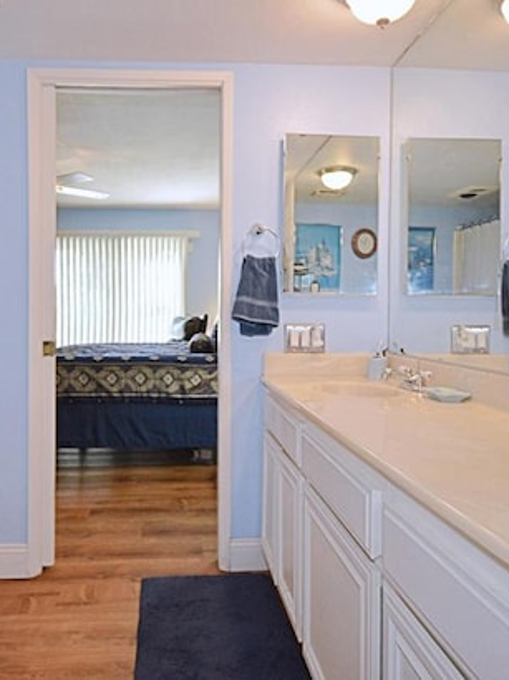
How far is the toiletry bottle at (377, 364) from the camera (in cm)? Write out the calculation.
Endpoints: (380, 345), (378, 380)
True size ≈ 15.4 cm
Apparent size = sqrt((380 - 378)^2 + (380 - 345)^2) = 35 px
Focal length ≈ 500 px
Distance from the camera = focal length * true size / apparent size = 500 * 15.4 / 35 = 220.0 cm
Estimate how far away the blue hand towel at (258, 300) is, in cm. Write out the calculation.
Endpoints: (253, 255), (253, 336)
True size ≈ 35.4 cm
Apparent size = 336 - 255 = 81 px
Distance from the camera = focal length * true size / apparent size = 500 * 35.4 / 81 = 218.5 cm
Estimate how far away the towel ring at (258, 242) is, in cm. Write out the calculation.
Endpoints: (241, 245), (280, 245)
True size ≈ 17.5 cm
Apparent size = 280 - 241 = 39 px
Distance from the camera = focal length * true size / apparent size = 500 * 17.5 / 39 = 224.4 cm
